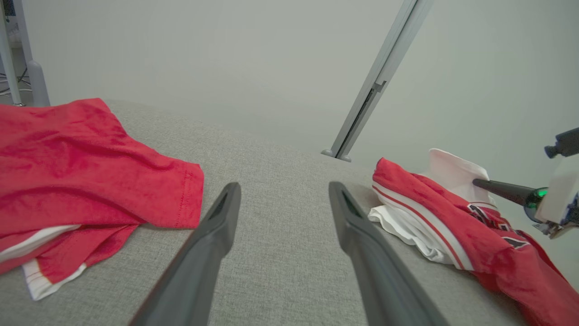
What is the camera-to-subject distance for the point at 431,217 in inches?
10.01

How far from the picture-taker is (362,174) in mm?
411

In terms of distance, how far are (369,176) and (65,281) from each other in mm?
411

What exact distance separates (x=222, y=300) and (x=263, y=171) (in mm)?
173

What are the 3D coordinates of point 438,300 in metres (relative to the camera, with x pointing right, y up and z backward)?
(0.148, -0.128, -0.216)

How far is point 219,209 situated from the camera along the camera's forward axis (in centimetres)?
8.9

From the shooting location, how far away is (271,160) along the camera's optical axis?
34.0 centimetres

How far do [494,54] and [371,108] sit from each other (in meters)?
0.362

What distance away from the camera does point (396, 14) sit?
557 mm

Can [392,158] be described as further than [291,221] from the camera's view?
Yes

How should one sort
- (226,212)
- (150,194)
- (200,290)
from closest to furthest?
(200,290) → (226,212) → (150,194)

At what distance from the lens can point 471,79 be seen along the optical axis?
63.7 centimetres

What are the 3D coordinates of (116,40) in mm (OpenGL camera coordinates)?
(-474, 361, -578)

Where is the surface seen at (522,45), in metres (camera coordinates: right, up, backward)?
(0.652, 0.359, -0.582)

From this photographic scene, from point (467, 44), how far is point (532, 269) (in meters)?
0.641

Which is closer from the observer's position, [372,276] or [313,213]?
[372,276]

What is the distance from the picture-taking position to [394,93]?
0.666 m

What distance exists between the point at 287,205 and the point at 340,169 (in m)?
0.173

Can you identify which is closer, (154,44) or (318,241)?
(318,241)

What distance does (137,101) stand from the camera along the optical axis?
67.2 cm

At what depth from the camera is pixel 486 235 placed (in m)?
0.229

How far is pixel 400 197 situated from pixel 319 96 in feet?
1.563

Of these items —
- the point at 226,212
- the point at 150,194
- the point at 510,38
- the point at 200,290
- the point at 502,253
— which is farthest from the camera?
the point at 510,38
